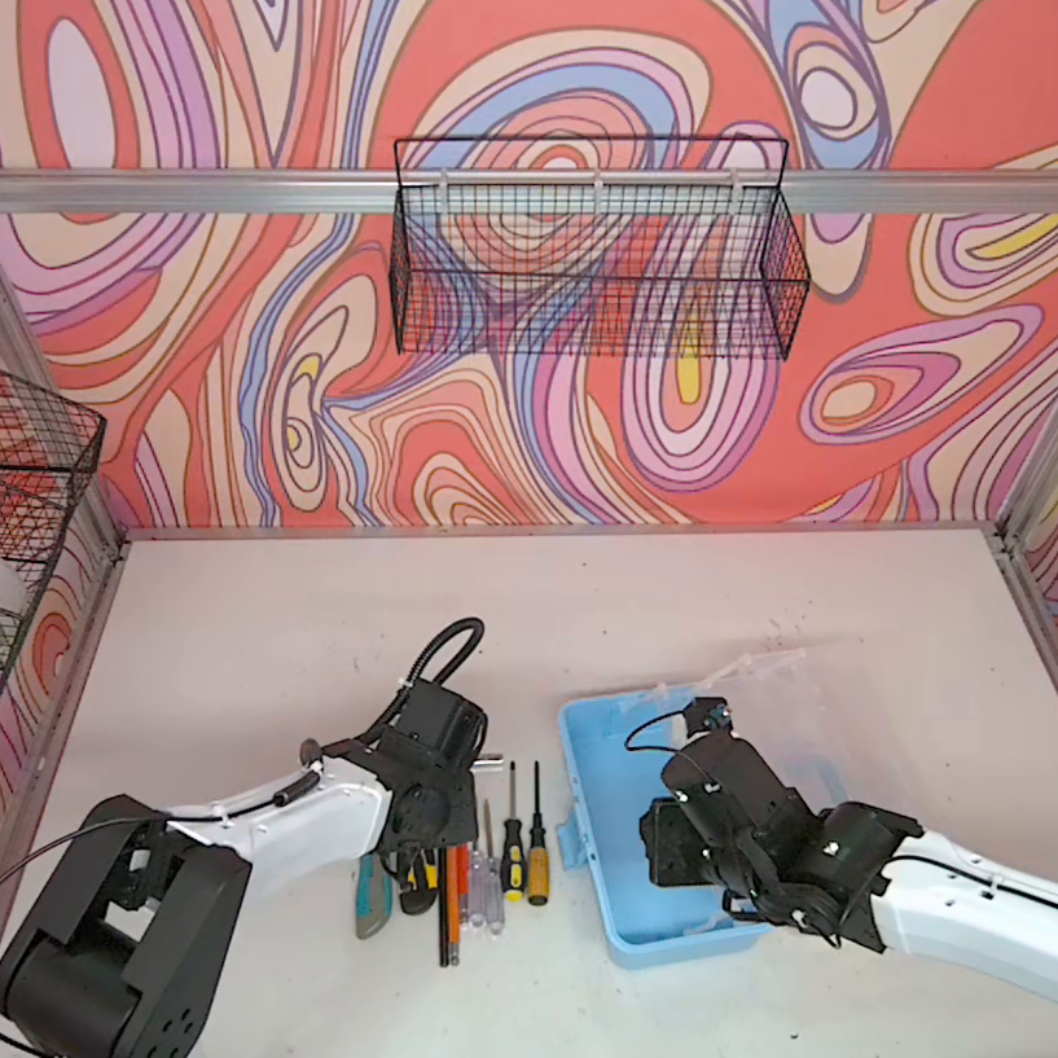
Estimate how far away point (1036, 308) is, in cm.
105.5
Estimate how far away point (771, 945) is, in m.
0.89
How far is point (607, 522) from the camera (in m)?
1.28
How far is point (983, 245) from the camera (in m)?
1.00
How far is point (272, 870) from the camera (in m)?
0.56
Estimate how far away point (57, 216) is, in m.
0.95
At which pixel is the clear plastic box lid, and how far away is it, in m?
(797, 709), 0.958 m
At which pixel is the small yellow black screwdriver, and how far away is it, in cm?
(513, 829), 95.7 cm
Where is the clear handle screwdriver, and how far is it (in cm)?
(487, 876), 92.5 cm
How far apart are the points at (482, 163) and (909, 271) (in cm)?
47.1
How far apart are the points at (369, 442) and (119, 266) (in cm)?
33.1
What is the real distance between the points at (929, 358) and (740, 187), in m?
0.35
